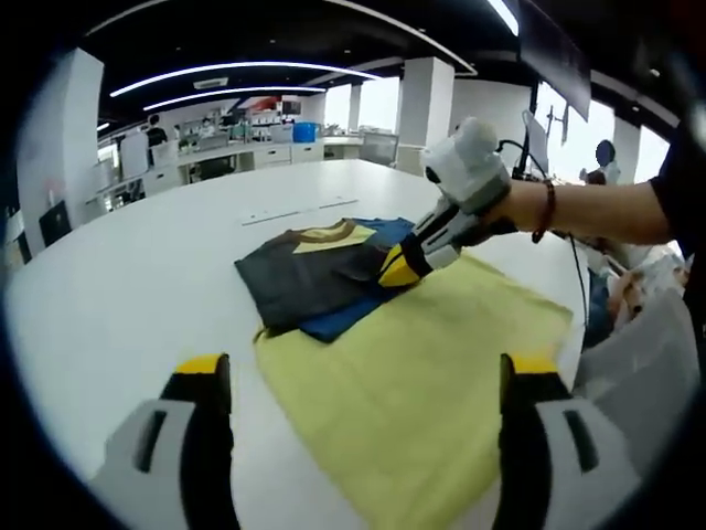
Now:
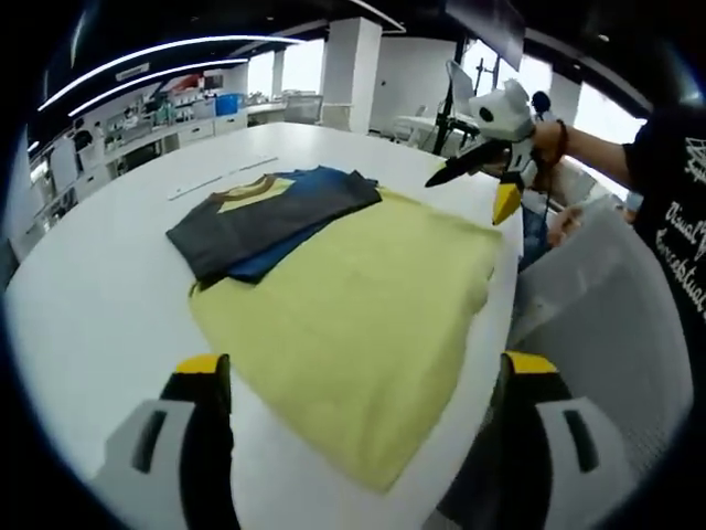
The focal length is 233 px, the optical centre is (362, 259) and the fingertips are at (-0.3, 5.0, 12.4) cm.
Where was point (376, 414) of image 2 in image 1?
[420, 496]
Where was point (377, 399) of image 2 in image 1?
[424, 481]
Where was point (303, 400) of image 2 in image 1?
[358, 471]
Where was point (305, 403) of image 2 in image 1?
[358, 474]
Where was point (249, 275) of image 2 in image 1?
[323, 334]
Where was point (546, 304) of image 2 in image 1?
[603, 382]
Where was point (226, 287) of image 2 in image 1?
[295, 341]
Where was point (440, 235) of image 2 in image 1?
[512, 309]
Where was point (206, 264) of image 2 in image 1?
[278, 313]
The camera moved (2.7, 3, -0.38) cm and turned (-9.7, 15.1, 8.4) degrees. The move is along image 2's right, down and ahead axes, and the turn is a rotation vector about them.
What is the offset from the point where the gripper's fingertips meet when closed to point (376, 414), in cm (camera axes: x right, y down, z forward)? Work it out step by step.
Same point in image 1: (420, 496)
Lens distortion: too large to triangulate
Estimated depth ≈ 13.7 cm
Right of the camera ≈ 0.9 cm
Down from the camera ≈ 10.9 cm
Offset = (right, down, depth) − fingertips = (0.9, 10.9, 13.7) − (-0.3, 5.0, 12.4) = (1.2, 5.9, 1.3) cm
Is that point where the fingertips would close? no
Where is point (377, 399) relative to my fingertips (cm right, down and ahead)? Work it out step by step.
Same point in image 1: (424, 481)
Lens distortion: too large to triangulate
Estimated depth ≈ 14.7 cm
Right of the camera ≈ 1.1 cm
Down from the camera ≈ 10.1 cm
Offset = (right, down, depth) − fingertips = (1.1, 10.1, 14.7) − (-0.3, 5.0, 12.4) = (1.4, 5.1, 2.3) cm
Is that point where the fingertips would close? no
